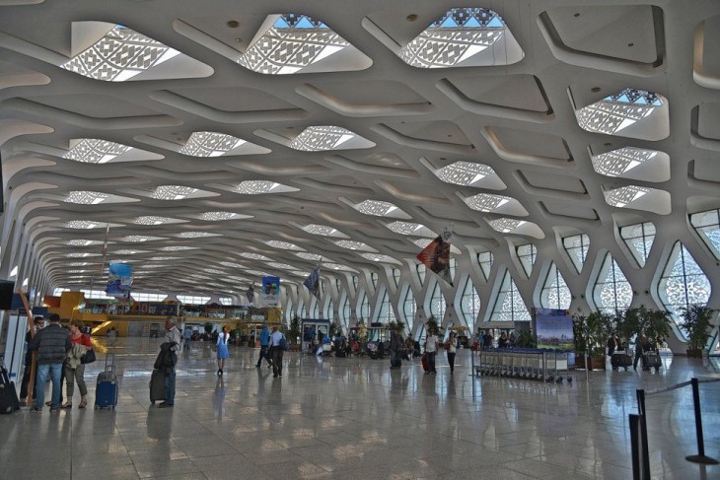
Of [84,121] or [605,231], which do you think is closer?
[84,121]

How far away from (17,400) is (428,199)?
2102 cm

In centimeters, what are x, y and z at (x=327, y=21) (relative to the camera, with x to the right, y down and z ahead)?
(-65, -441, 1021)

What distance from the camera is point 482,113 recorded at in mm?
14836

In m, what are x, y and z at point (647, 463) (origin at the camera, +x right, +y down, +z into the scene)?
(2.24, 1.74, 3.95)

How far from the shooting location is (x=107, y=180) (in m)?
24.1

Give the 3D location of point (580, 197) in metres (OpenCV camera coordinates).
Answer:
(9.99, -1.92, 22.98)

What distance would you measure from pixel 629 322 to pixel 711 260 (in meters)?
4.79

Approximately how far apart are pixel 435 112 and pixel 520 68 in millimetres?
3425

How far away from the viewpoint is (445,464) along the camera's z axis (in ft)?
15.9

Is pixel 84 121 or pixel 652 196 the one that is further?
pixel 652 196

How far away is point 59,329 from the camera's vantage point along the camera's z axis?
7.87 metres

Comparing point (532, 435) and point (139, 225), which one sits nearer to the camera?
point (532, 435)

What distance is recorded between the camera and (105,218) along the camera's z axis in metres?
32.4

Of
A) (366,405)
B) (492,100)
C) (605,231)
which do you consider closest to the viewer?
(366,405)

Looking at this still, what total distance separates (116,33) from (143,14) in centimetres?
306

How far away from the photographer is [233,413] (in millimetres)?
7762

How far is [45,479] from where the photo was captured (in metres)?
4.32

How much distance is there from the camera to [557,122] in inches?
592

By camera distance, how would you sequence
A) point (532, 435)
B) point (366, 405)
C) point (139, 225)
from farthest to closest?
point (139, 225) > point (366, 405) > point (532, 435)

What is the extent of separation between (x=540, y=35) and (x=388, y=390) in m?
8.19

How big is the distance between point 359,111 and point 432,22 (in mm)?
4970

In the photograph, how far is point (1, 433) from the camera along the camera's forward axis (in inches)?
242
